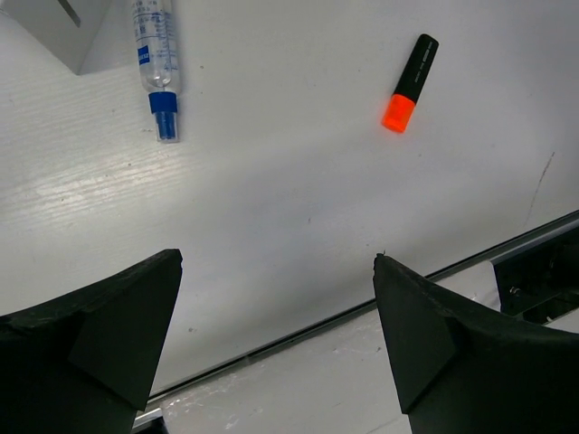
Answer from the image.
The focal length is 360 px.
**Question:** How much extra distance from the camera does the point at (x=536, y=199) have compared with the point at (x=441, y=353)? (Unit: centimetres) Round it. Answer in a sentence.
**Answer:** Along the optical axis, the point at (x=536, y=199) is offset behind the point at (x=441, y=353) by 36 cm.

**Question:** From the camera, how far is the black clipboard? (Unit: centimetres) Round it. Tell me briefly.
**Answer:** I can't spot any black clipboard.

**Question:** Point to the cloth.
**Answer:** I can't tell, because I don't see any cloth.

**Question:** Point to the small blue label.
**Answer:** (x=146, y=56)

